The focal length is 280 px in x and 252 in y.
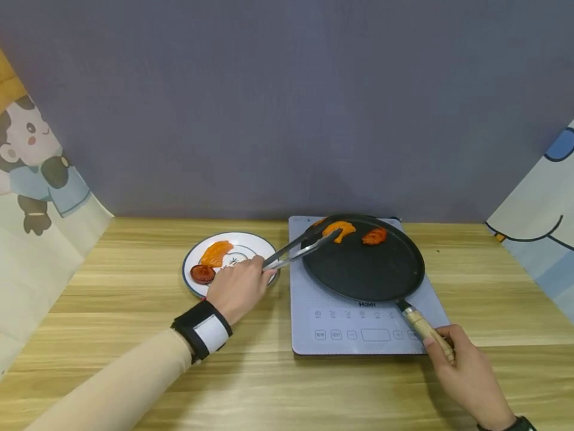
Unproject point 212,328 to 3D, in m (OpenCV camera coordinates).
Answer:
(-0.097, 0.164, 0.366)

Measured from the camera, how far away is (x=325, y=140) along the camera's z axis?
0.548 meters

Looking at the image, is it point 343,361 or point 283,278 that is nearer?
point 343,361

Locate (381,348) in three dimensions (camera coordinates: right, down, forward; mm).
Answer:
(152, 239, 447)

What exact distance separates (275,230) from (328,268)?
0.197 metres

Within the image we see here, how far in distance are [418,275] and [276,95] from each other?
0.462 metres

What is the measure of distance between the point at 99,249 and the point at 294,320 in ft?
1.527

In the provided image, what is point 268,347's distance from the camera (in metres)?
0.478

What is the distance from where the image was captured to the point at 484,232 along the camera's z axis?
0.747 metres

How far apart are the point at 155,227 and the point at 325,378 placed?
523mm

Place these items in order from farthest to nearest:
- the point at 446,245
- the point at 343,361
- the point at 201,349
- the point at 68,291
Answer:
the point at 446,245
the point at 68,291
the point at 343,361
the point at 201,349

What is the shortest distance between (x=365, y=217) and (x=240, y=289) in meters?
0.389

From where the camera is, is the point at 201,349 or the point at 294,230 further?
the point at 294,230

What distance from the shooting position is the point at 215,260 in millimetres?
603

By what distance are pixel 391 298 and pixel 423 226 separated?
333mm

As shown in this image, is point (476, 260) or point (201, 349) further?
point (476, 260)

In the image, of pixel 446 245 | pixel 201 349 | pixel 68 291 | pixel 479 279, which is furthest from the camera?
pixel 446 245

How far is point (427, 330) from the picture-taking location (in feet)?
1.415

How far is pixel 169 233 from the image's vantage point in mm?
671

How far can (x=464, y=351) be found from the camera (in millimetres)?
377

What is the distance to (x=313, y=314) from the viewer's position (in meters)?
0.482

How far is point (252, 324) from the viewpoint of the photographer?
20.14 inches

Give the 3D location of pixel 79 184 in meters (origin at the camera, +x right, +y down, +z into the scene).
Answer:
(-0.423, -0.069, 0.581)
